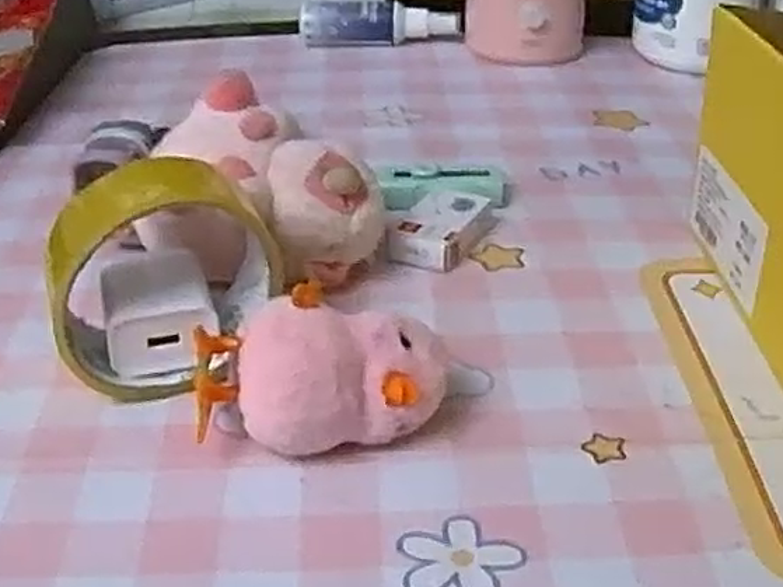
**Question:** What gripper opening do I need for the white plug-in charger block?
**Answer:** 0.045 m

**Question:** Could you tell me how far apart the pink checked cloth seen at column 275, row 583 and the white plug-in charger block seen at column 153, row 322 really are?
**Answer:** 0.126 m

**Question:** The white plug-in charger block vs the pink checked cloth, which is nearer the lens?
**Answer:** the pink checked cloth

